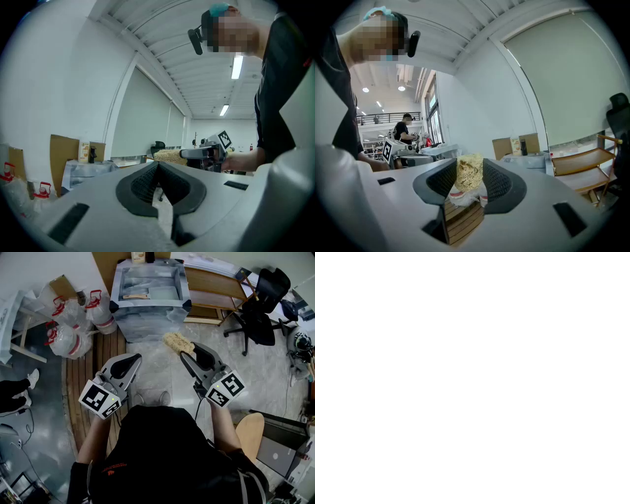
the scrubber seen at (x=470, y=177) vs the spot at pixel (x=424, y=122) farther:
The spot at pixel (x=424, y=122)
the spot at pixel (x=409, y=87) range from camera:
4.490m
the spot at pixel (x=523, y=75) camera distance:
0.685m
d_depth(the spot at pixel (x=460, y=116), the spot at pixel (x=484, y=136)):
0.410m
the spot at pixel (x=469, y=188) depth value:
0.096m
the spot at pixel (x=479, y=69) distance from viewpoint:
1.168m
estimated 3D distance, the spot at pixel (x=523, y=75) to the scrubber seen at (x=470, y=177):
1.079m
